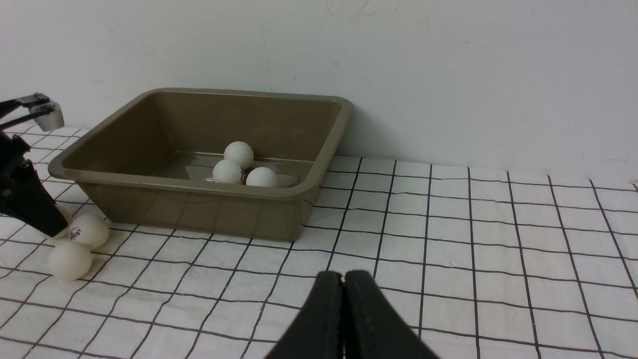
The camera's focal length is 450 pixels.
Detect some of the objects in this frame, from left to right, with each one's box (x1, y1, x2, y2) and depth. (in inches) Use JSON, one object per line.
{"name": "brown plastic bin", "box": [49, 88, 352, 241], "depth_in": 24.4}
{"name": "white ball", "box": [69, 215, 109, 250], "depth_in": 19.3}
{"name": "white ball", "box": [212, 159, 244, 184], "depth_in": 22.4}
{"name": "white ball", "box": [224, 141, 254, 169], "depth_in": 24.3}
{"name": "white ball", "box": [246, 167, 278, 187], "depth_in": 22.1}

